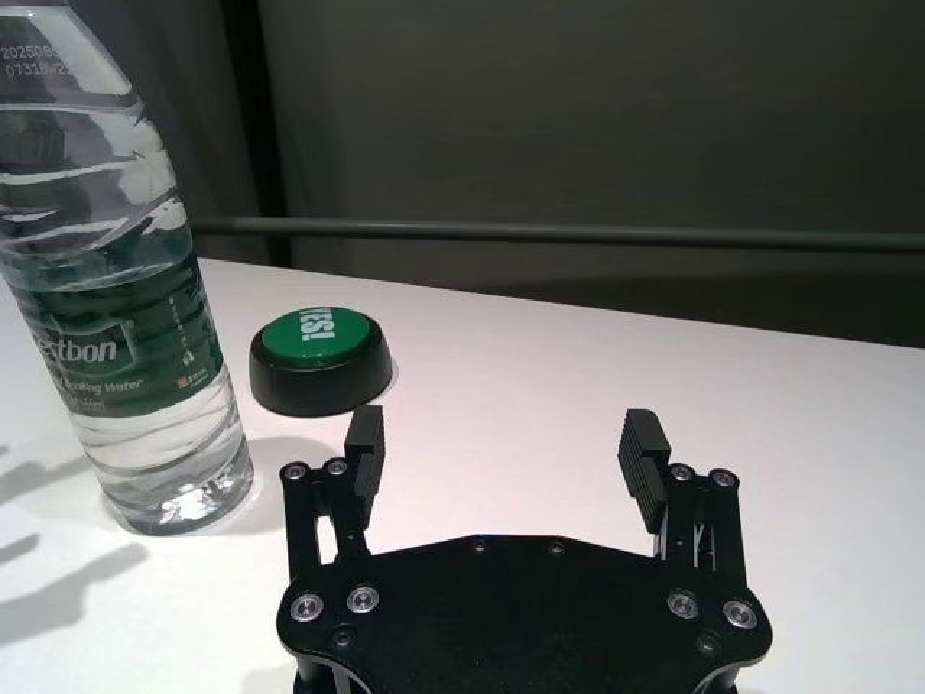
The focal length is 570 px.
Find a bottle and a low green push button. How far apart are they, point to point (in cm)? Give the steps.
Bottle: at (97, 259), depth ≈ 18.8 cm
Low green push button: at (320, 357), depth ≈ 32.2 cm
Gap in the image plane ≈ 5.3 cm
Depth gap = 32.2 - 18.8 = 13.4 cm
Straight-line distance = sqrt(gap in the image plane^2 + depth gap^2) = sqrt(5.3^2 + 13.4^2) = 14.4 cm
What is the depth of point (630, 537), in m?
0.256
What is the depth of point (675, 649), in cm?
9.5
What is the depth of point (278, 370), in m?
0.321
